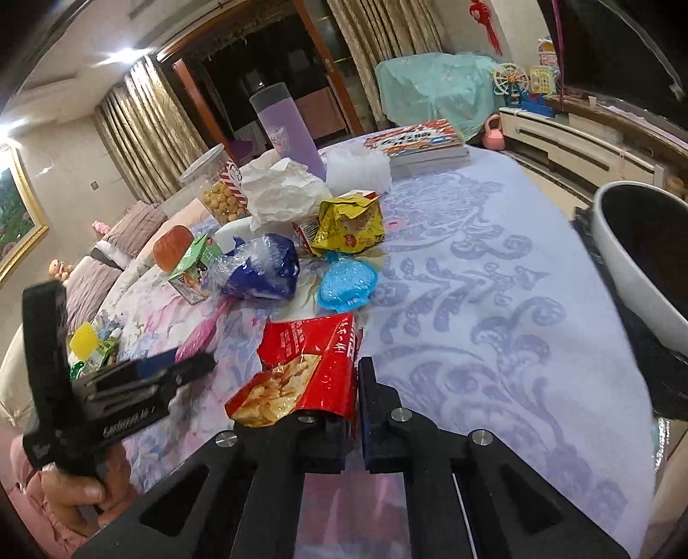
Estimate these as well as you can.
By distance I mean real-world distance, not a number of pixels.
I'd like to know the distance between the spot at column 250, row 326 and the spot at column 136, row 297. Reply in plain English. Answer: The spot at column 250, row 326 and the spot at column 136, row 297 are 36.6cm apart.
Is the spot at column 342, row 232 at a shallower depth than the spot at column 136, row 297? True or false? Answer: True
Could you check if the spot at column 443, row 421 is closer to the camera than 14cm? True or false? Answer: True
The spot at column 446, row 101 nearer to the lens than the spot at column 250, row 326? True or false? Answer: False
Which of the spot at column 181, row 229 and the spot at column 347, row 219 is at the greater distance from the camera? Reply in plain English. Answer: Of the spot at column 181, row 229 and the spot at column 347, row 219, the one farther from the camera is the spot at column 181, row 229.
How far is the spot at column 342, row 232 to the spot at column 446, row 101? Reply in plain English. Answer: The vector from the spot at column 342, row 232 to the spot at column 446, row 101 has a length of 168.4cm.
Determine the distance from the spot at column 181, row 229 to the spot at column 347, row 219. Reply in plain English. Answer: Going straight from the spot at column 181, row 229 to the spot at column 347, row 219 covers 40.1cm.
